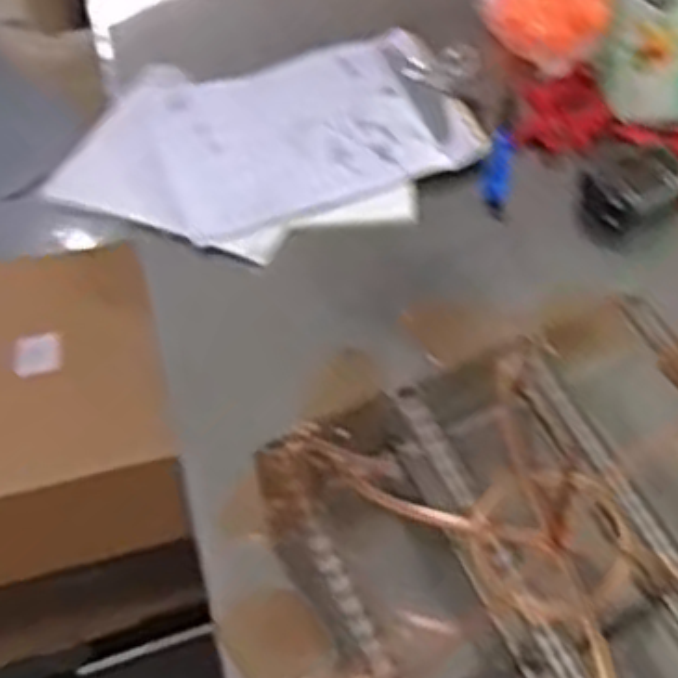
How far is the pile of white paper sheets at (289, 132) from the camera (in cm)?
86.2
